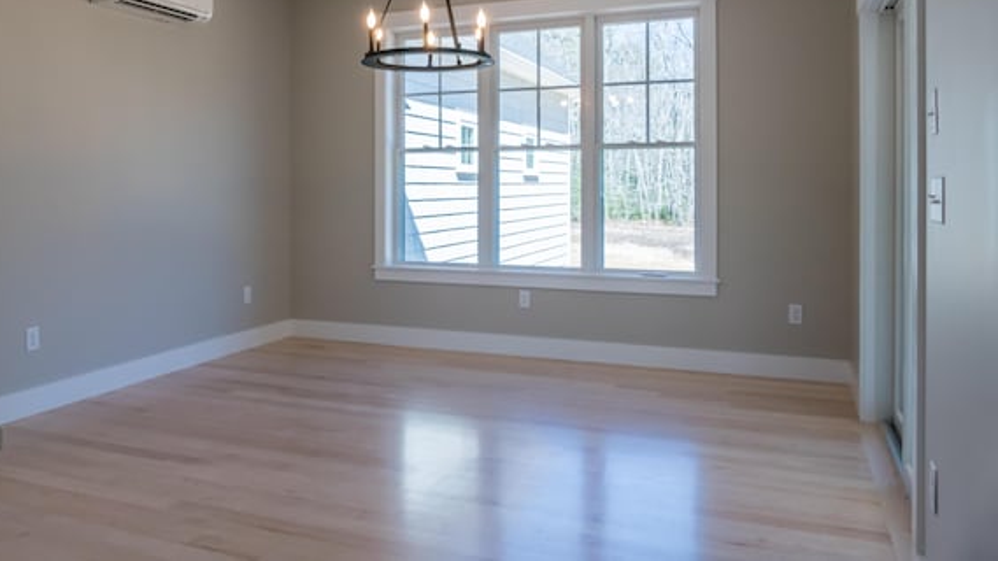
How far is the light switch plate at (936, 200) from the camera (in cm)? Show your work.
Edges: (936, 177), (936, 224)
Real span ~ 12.7 cm
Span in the image = 224 - 177 = 47 px
Focal length ~ 790 px
Distance = focal length * real span / span in the image = 790 * 12.7 / 47 = 213.5 cm
